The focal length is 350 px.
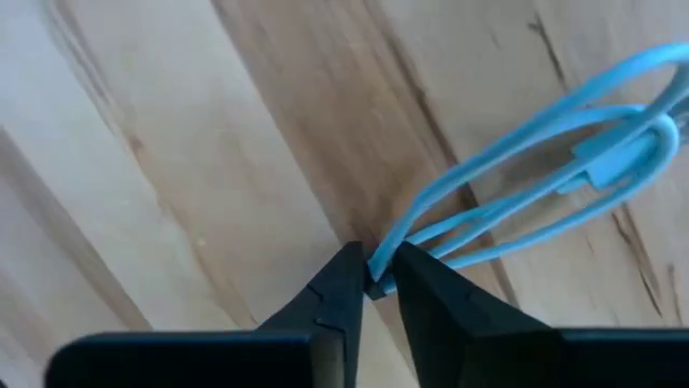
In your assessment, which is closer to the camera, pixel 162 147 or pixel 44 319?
pixel 162 147

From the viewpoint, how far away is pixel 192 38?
3.73 inches

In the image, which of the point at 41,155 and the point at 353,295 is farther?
the point at 41,155

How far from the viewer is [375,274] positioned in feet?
0.340

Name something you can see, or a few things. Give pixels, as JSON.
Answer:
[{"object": "light blue cable", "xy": [539, 188]}]

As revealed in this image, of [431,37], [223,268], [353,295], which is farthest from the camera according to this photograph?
[223,268]

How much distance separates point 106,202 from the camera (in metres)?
0.115

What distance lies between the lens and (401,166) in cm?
10.4

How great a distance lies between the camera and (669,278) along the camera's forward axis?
4.41 inches

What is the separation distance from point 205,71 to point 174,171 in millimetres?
33

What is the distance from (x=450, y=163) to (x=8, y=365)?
19.6 cm

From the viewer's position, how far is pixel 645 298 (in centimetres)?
11.5

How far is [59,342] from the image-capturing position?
0.456ft

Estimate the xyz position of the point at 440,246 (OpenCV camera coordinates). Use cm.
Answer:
(2.8, 1.6, 10.8)

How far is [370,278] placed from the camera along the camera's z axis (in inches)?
4.08

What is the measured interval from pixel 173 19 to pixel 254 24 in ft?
0.072

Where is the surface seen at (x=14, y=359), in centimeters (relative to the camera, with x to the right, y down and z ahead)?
(-14.0, 6.8, 14.4)

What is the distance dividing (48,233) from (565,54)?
0.173 meters
